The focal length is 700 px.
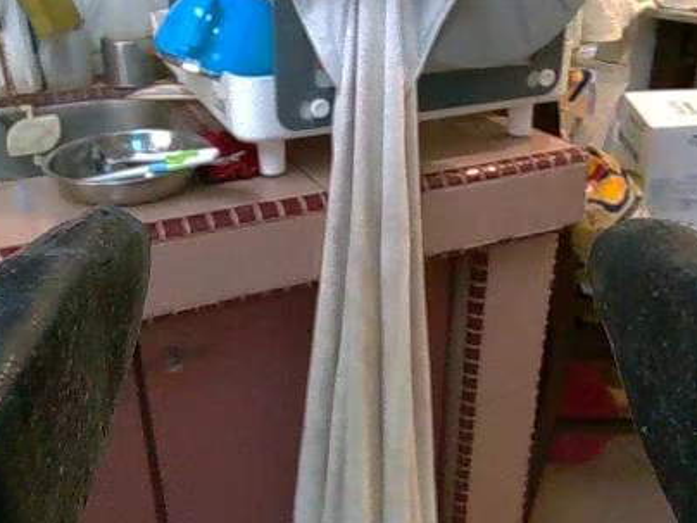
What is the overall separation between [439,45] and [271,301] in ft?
0.867

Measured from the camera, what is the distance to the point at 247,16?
587 millimetres

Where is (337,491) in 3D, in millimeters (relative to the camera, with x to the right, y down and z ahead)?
(-11, 201, 630)

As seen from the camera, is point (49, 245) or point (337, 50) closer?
point (49, 245)

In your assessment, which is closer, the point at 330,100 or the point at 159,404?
the point at 330,100

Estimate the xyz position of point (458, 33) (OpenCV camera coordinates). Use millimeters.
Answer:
(83, -173, 517)

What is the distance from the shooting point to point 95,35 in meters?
0.883

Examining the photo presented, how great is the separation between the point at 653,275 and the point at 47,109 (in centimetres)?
87.8

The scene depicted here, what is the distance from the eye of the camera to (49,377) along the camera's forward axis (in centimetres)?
6.6

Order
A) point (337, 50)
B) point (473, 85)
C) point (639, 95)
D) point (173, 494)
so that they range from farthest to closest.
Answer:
point (639, 95)
point (173, 494)
point (473, 85)
point (337, 50)

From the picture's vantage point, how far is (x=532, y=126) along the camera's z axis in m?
0.734

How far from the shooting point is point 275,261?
0.551 meters

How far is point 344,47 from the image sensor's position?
1.638 ft

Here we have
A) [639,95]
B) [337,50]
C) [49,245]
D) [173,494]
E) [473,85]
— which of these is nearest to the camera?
[49,245]

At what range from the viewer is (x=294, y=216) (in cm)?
54.0

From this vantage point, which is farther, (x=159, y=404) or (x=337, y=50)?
(x=159, y=404)

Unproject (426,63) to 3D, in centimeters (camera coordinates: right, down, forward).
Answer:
(6.0, -15.2, 52.1)

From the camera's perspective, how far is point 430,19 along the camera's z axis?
0.491 metres

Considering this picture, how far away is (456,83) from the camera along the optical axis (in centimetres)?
58.2

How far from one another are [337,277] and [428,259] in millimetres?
141

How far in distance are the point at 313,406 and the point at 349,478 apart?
2.76 inches

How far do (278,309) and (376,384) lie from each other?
0.110m

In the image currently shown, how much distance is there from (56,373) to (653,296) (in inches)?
2.71
